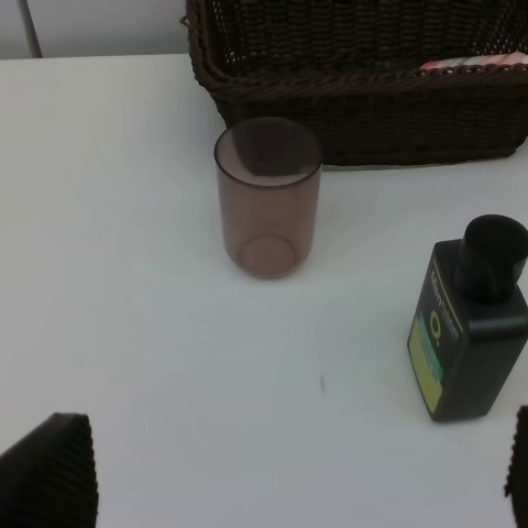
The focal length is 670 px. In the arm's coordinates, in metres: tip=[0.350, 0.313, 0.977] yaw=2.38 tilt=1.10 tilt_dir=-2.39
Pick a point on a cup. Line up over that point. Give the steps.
Cup: at (266, 199)
Spot straight below the gripper: below the picture
Gap right in the picture ≈ 0.006 m
Gap up in the picture ≈ 0.236 m
Picture right, in the arm's axes = (cos(yaw), sin(yaw)) = (cos(2.38), sin(2.38)) = (-0.724, 0.690)
Picture up, in the arm's axes = (-sin(yaw), cos(yaw)) = (-0.690, -0.724)
Move = gap right * picture right + gap up * picture up = 0.006 * (-0.724, 0.690) + 0.236 * (-0.690, -0.724) = (-0.167, -0.167) m
Goal = tip + move = (0.350, 0.313) + (-0.167, -0.167) = (0.183, 0.146) m
Distance to move = sqrt((-0.167)^2 + (-0.167)^2) = 0.236 m
Lined up before the move (within 0.02 m)? 0.236 >= 0.02, so no
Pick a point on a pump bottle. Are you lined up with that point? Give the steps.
Pump bottle: at (472, 319)
Spot straight below the gripper: below the picture
Gap right in the picture ≈ 0.107 m
Gap up in the picture ≈ 0.137 m
Picture right, in the arm's axes = (cos(yaw), sin(yaw)) = (cos(2.38), sin(2.38)) = (-0.724, 0.690)
Picture up, in the arm's axes = (-sin(yaw), cos(yaw)) = (-0.690, -0.724)
Move = gap right * picture right + gap up * picture up = 0.107 * (-0.724, 0.690) + 0.137 * (-0.690, -0.724) = (-0.172, -0.025) m
Goal = tip + move = (0.350, 0.313) + (-0.172, -0.025) = (0.178, 0.288) m
Distance to move = sqrt((-0.172)^2 + (-0.025)^2) = 0.174 m
Lined up (within 0.02 m)? 0.174 >= 0.02, so no
